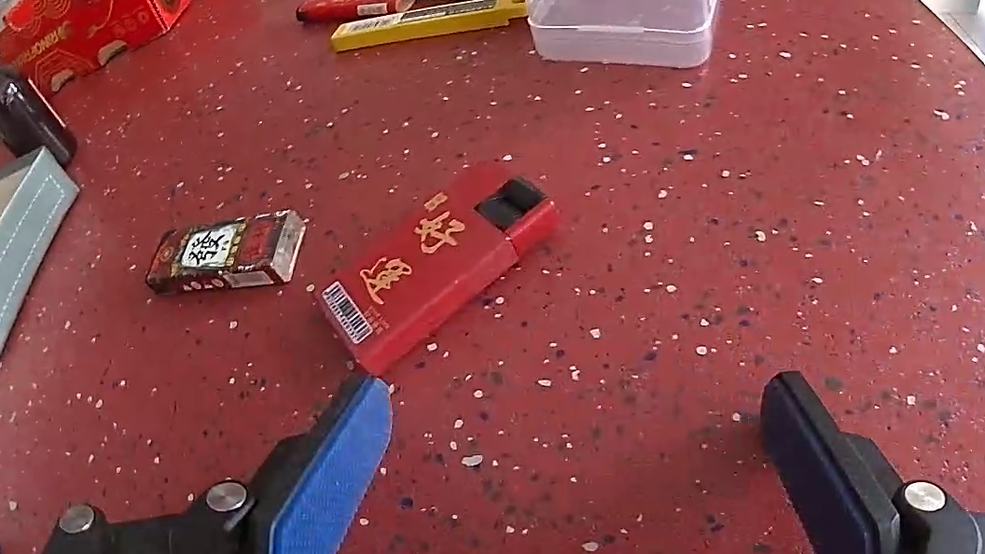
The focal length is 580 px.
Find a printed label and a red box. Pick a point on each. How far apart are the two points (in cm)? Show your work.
Printed label: pixel (338, 301), depth ≈ 14.6 cm
Red box: pixel (467, 233), depth ≈ 15.3 cm
Offset in the image plane ≈ 4.0 cm
Depth offset = 15.3 − 14.6 = 0.7 cm
Straight-line distance = √(offset in the image plane² + depth offset²) = √(4.0² + 0.7²) = 4.1 cm
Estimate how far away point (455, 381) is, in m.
0.138
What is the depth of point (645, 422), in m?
0.124
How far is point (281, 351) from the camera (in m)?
0.151
